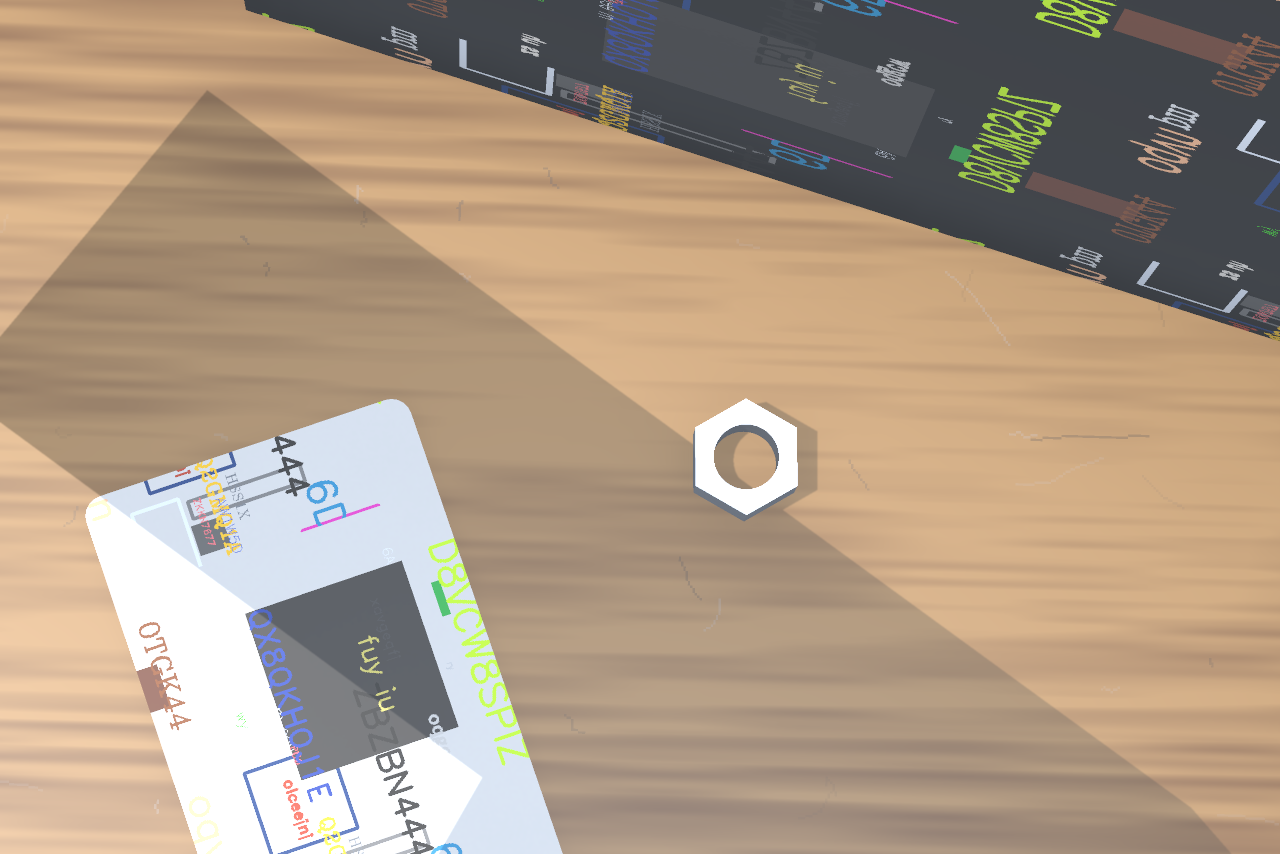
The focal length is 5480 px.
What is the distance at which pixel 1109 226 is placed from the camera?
0.83 meters

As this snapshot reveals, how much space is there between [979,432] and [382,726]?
10.6 cm

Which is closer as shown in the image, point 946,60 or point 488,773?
point 946,60

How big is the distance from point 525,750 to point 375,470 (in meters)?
0.05

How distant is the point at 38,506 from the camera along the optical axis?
0.87 meters

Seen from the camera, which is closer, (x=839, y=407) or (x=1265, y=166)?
(x=1265, y=166)

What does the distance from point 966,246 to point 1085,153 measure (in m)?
0.09

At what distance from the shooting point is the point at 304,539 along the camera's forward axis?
0.86 m

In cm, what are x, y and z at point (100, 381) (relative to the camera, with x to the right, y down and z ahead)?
(-8.5, -0.7, 86.9)

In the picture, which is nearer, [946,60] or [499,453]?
[946,60]

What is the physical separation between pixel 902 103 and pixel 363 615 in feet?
0.43

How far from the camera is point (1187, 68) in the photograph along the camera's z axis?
0.72 metres

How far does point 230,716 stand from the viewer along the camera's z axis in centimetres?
86.1

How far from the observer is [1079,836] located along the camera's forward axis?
0.86 meters

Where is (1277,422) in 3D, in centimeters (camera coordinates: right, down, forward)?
(10.2, -0.1, 87.4)

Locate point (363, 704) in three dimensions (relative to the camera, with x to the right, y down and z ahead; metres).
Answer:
(-0.043, 0.044, 0.862)

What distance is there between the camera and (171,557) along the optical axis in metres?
0.86

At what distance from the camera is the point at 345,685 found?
33.95 inches

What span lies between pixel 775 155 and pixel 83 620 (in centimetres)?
13.1

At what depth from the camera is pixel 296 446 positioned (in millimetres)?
867

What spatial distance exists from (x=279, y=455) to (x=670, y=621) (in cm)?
6.7
